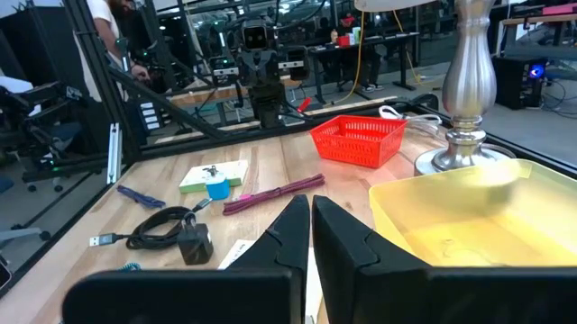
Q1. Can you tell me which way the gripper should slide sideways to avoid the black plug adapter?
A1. Right.

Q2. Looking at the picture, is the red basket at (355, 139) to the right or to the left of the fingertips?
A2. Right.

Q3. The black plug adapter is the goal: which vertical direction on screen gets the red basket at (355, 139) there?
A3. Down.

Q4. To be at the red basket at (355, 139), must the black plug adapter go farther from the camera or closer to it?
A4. Farther.

